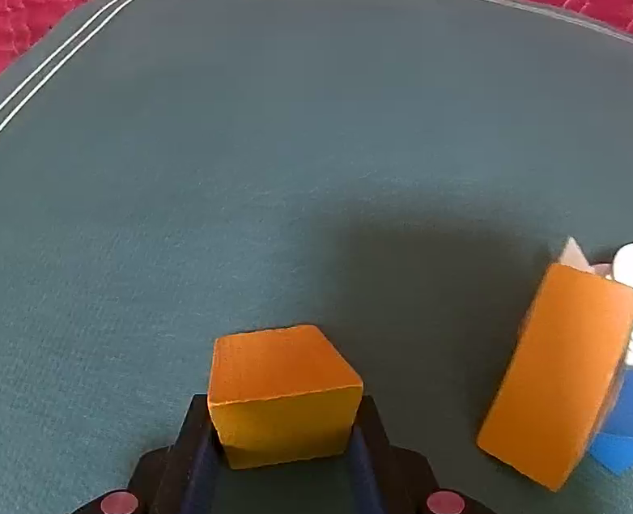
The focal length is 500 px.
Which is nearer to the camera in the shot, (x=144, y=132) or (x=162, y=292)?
(x=162, y=292)

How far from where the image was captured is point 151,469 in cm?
8.8

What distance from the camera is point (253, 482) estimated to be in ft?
0.396

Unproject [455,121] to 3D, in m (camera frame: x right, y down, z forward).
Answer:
(0.074, -0.072, 0.253)

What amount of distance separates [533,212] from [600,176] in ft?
0.221

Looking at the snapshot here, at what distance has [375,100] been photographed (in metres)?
0.260

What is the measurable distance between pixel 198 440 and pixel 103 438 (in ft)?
0.158

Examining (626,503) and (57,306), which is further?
(57,306)

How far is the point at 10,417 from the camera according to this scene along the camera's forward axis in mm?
123

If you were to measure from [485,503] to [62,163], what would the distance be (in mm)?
217

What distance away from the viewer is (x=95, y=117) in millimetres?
235

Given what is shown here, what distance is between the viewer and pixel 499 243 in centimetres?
19.2

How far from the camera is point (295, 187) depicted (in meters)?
0.204

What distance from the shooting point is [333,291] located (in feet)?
0.551

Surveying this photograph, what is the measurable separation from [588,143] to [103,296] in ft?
0.871

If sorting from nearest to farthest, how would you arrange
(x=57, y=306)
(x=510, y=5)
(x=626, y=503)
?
(x=626, y=503) → (x=57, y=306) → (x=510, y=5)

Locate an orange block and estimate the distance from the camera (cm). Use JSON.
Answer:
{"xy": [282, 395], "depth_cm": 9.4}

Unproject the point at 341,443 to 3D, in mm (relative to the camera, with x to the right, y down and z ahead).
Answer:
(6, 42, 107)
